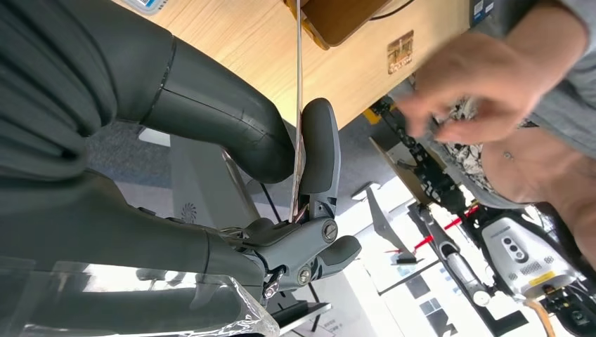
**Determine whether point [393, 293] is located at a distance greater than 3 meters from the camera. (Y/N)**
Y

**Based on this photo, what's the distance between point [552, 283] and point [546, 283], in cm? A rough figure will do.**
2 centimeters

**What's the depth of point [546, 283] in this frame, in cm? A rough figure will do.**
143 centimeters

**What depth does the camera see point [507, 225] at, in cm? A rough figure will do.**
154 centimeters

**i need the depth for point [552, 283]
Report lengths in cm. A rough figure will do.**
143 centimeters

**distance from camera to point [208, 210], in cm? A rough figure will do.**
114 centimeters

